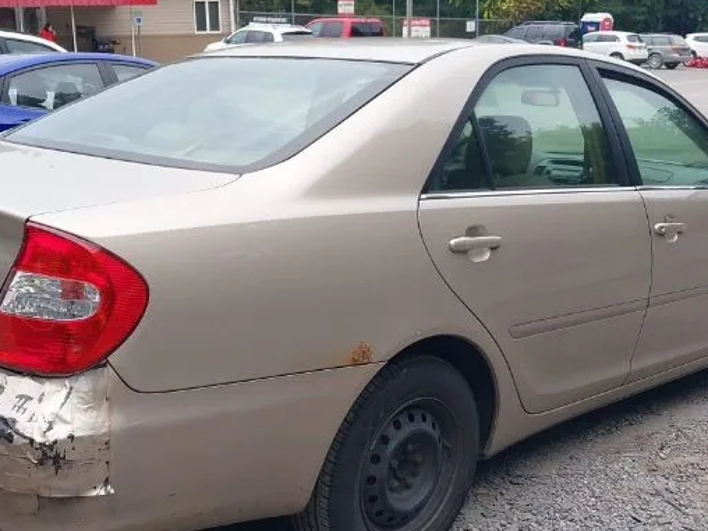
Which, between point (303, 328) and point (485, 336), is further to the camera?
point (485, 336)

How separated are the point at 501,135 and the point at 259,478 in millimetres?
1474

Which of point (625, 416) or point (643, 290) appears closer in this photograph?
point (643, 290)

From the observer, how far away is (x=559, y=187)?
142 inches

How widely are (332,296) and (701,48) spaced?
4729 cm

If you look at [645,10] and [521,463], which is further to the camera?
[645,10]

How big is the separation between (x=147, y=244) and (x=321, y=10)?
178 feet

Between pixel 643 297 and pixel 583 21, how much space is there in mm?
44913

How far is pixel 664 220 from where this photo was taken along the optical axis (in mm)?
3954

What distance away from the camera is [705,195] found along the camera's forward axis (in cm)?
424

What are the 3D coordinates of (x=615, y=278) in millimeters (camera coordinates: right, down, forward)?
(961, 47, 3726)

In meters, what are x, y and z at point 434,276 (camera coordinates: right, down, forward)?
(0.24, 0.03, 3.03)

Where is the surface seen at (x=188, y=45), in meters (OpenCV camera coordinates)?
(-6.28, -8.36, 38.29)

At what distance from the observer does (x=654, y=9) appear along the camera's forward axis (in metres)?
56.3

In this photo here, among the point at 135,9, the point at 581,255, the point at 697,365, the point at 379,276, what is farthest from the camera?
the point at 135,9

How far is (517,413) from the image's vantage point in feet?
11.4

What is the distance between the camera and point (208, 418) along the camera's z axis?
253cm

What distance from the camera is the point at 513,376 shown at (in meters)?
3.40

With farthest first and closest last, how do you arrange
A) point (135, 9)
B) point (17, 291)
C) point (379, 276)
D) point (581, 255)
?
point (135, 9)
point (581, 255)
point (379, 276)
point (17, 291)

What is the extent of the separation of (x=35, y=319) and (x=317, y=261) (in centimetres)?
75

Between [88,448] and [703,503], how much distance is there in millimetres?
2380

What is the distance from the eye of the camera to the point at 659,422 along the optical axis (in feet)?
14.7

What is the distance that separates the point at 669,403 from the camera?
4.74m
